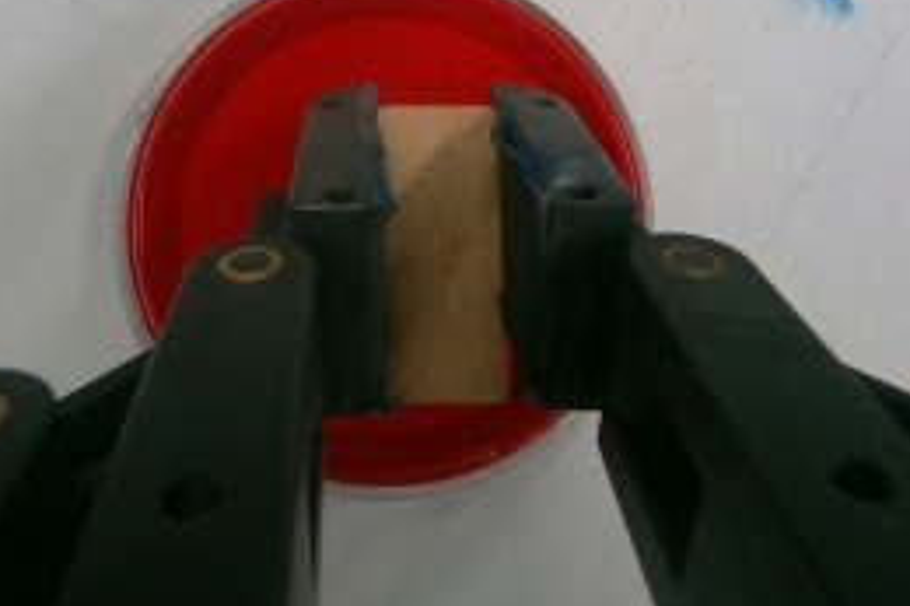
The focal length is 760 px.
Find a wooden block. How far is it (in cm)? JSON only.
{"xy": [446, 355], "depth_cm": 9.3}
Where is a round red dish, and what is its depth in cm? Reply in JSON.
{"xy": [404, 26], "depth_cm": 11.5}
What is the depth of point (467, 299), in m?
0.093
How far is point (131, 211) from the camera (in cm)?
10.8
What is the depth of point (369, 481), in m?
0.108
